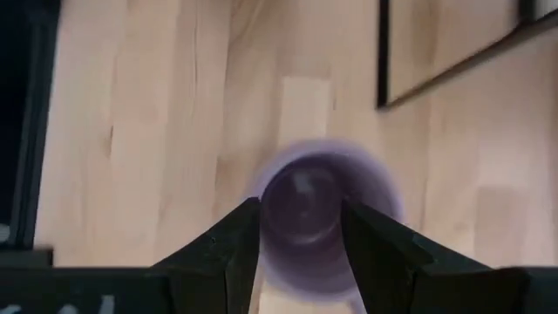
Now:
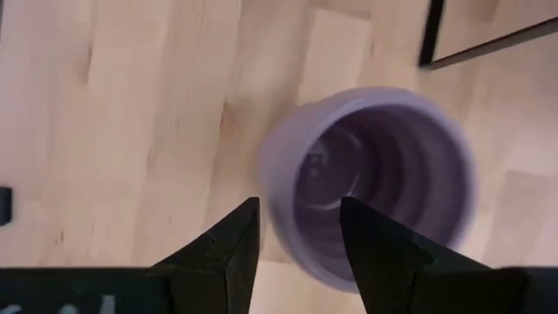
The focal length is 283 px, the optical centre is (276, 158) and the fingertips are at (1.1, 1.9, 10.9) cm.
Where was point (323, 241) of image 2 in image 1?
[314, 268]
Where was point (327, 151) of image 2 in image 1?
[310, 184]
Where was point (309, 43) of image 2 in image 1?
[282, 105]
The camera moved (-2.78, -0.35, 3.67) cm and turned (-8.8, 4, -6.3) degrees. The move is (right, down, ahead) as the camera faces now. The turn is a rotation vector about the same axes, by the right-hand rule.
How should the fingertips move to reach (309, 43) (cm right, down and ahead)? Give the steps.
Match in image 1: (282, 105)
Lens distortion: small
With the camera's turn undone = (282, 105) rotated by (8.8, -4, 6.3) degrees = (271, 58)
Disparity in x = 271 - 309 = -38 px
Pixels from centre = 271 - 276 = -5 px
Depth = (focal length * move right - pixels from centre * move ahead) / disparity = (283 * (-2.78) - (-5) * 3.67) / (-38) = (-786.74 - (-18.35)) / (-38) = -768.39 / (-38) = 20.2 cm
Right of the camera = (x - centre x) * depth / focal length = (309 - 276) * 20.2 / 283 = 2.4 cm
Down from the camera = (y - centre y) * depth / focal length = (43 - 158) * 20.2 / 283 = -8.2 cm
From the fingertips = (right, down, depth) - fingertips = (2.4, -8.2, 20.2) - (1.1, 1.9, 10.9) = (1.3, -10.1, 9.3) cm
Between the fingers? no
